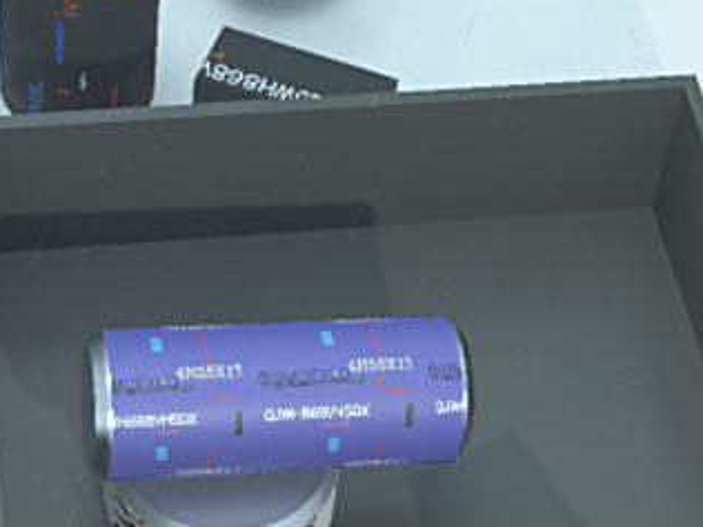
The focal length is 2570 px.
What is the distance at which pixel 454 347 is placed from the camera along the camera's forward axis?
0.907 metres

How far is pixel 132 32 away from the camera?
40.83 inches

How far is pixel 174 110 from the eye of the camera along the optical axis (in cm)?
99.0

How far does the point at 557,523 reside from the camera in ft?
3.176

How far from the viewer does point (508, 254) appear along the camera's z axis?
105.4 centimetres

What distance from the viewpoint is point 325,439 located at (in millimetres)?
896

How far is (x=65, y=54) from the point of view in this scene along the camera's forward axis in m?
1.034
